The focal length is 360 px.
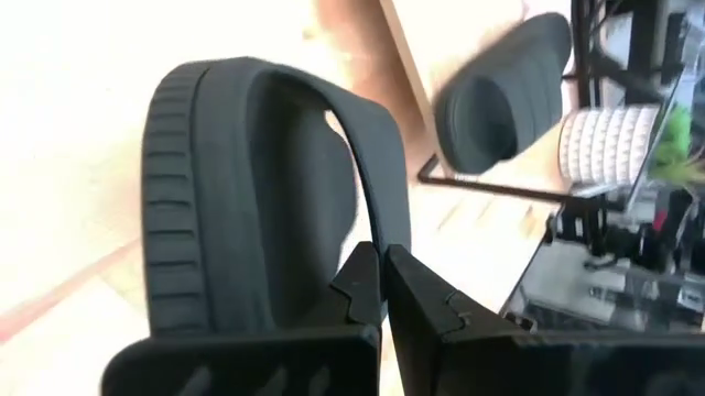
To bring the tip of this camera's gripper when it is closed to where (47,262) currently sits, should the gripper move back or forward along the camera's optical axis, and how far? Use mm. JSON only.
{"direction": "forward", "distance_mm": 67}

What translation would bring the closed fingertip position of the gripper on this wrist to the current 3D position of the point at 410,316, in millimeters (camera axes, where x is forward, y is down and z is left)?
(-33, 6, -2)

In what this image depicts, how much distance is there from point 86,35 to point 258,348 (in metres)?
0.212

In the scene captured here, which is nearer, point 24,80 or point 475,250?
point 24,80

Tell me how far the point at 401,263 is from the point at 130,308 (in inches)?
7.35

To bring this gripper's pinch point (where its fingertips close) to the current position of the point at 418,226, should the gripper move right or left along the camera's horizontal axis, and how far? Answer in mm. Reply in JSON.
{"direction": "right", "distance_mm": 56}

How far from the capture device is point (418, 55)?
281mm

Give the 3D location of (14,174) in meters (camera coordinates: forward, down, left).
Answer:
(0.166, -0.013, 0.160)

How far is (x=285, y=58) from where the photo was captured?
0.826 feet

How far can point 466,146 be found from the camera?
11.51 inches

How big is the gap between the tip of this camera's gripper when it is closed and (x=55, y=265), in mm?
178

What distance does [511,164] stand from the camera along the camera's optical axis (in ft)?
1.667

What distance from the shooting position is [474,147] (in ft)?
0.978

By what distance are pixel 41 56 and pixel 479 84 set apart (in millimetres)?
278

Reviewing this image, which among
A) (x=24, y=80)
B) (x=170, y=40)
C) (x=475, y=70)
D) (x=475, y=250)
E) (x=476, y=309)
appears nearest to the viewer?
(x=476, y=309)

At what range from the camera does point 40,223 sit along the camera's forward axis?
17.3 cm

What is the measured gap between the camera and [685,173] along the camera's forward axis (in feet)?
1.782

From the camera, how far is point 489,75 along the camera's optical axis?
0.932 ft

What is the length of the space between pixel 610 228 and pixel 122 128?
97.3cm

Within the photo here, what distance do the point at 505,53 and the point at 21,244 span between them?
14.10 inches

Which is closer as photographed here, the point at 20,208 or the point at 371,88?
the point at 20,208

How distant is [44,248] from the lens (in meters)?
0.176

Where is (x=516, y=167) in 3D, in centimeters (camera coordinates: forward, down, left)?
(51.7, -4.9, -23.4)

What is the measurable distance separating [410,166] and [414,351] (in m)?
0.294

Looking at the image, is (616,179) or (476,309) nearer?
(476,309)

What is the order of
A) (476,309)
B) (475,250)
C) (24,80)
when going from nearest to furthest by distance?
(476,309) < (24,80) < (475,250)

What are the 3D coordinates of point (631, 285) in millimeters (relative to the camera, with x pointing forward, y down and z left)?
(3138, 749, -2459)
